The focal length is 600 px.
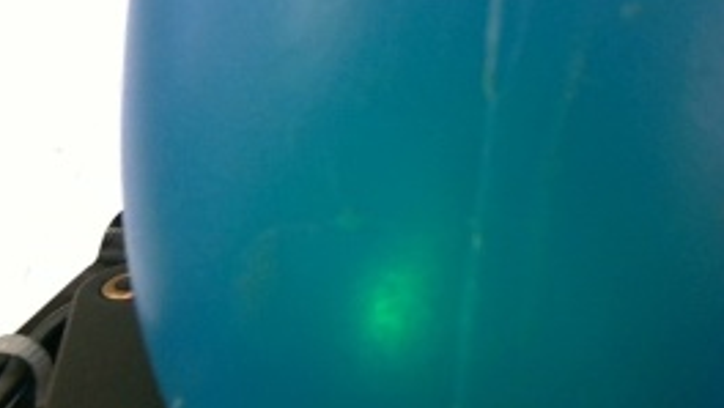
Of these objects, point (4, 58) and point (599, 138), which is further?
point (4, 58)

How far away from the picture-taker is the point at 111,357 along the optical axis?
73mm

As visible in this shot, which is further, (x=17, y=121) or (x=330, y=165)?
(x=17, y=121)

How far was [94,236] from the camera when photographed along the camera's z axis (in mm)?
224

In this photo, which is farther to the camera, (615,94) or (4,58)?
(4,58)

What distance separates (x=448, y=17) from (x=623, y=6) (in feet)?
0.05

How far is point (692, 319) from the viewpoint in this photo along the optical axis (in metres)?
0.06

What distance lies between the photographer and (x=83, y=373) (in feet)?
0.23

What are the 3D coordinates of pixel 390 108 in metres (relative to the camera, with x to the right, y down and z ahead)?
(0.003, -0.008, 0.051)

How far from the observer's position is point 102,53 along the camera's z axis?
0.26m

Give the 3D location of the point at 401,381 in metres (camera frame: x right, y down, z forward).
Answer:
(0.004, 0.017, 0.057)

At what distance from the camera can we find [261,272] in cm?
5.8

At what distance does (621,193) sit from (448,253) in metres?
0.02

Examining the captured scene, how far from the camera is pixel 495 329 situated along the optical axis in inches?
2.14

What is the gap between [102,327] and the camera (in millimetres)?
78

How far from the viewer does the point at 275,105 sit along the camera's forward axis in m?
0.05

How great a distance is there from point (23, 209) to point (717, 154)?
9.44 inches

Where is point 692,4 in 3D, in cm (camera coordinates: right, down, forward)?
(2.8, -1.7, 4.7)

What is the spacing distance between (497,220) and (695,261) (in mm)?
19

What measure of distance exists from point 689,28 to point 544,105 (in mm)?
14

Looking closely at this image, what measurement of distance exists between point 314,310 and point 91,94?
0.23 m
